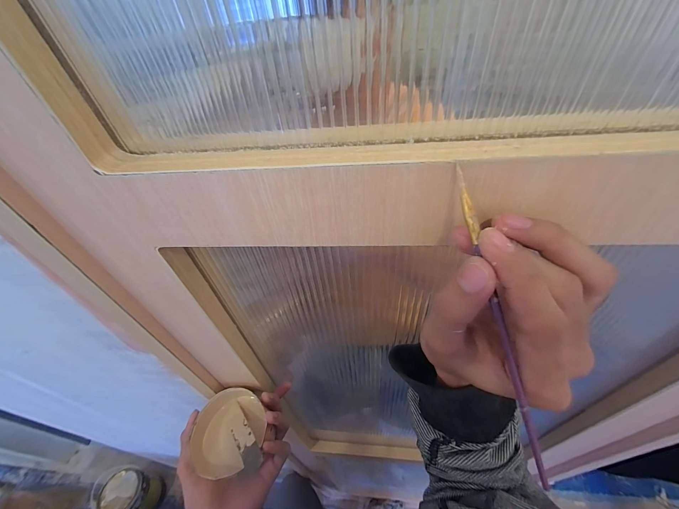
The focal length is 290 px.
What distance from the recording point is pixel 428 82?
1.20m

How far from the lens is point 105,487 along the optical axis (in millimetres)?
1093

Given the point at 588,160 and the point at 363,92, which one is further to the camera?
the point at 363,92

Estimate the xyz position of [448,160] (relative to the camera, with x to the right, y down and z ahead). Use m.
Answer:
(0.047, -0.041, 0.124)

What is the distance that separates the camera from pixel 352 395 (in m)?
0.96

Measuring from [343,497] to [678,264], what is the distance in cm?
138.6

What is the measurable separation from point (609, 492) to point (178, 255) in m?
1.81

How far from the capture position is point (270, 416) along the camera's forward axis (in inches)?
12.28

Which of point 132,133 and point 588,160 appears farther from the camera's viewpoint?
point 132,133

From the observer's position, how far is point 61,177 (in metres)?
0.15

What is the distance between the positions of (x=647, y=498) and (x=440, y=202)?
1.87 meters

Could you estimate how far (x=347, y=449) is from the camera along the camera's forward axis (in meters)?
0.59

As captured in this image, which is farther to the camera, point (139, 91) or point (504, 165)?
point (139, 91)

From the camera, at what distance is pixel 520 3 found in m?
0.89

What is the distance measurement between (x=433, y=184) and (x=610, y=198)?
80 millimetres

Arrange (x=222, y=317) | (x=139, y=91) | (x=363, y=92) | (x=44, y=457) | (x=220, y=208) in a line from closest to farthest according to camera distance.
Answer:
(x=220, y=208)
(x=222, y=317)
(x=139, y=91)
(x=363, y=92)
(x=44, y=457)

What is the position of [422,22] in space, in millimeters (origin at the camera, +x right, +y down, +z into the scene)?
(326, -916, 1127)

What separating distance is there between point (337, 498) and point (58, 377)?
46.98 inches

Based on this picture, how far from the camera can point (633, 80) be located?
793 mm

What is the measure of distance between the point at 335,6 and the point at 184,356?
673 millimetres

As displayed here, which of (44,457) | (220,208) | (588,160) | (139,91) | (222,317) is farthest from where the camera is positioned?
(44,457)

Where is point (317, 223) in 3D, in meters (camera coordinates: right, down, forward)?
(-0.012, -0.017, 0.156)

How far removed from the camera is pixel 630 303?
0.29 metres
